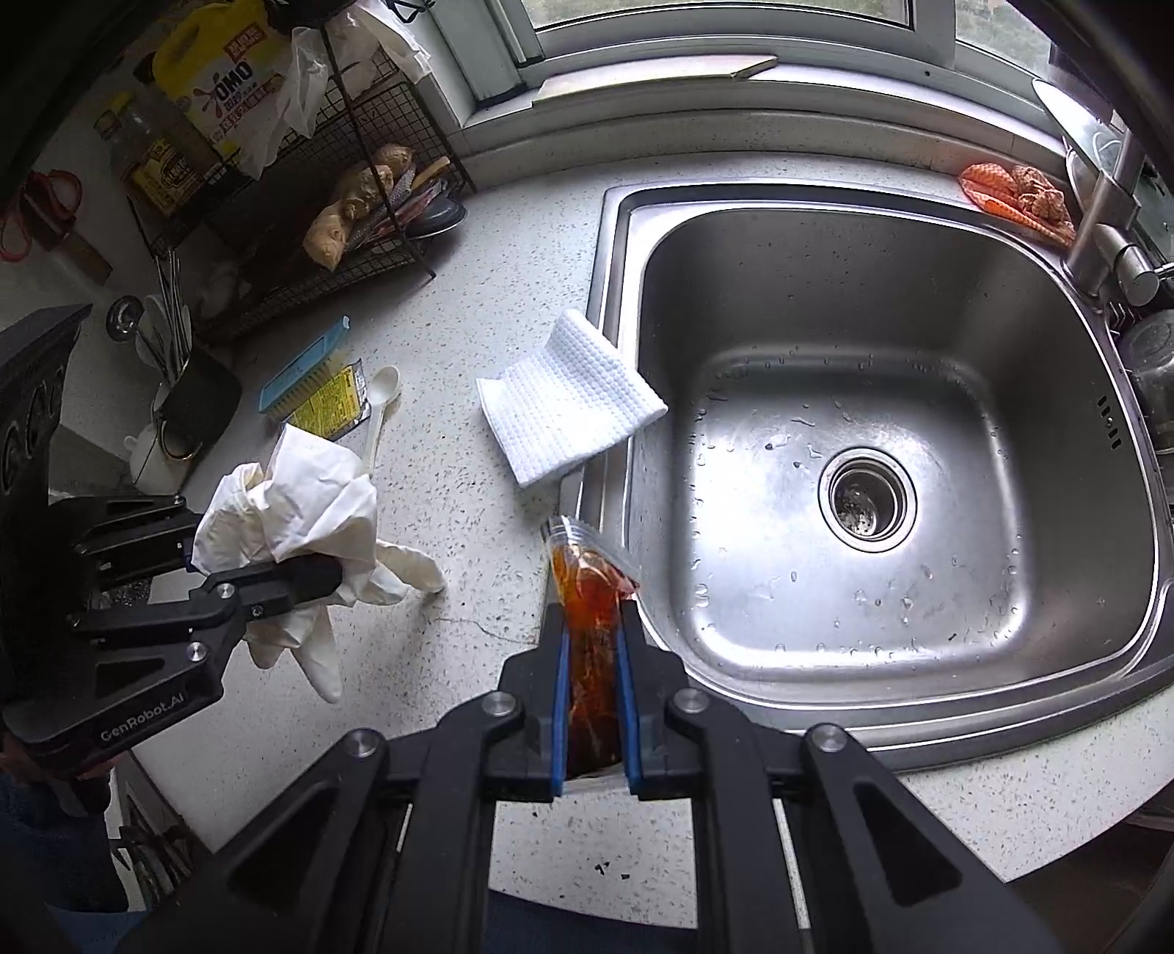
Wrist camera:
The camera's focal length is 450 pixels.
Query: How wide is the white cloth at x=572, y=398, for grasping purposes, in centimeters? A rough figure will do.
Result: 8 centimeters
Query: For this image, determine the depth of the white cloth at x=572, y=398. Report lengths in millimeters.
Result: 228 millimeters
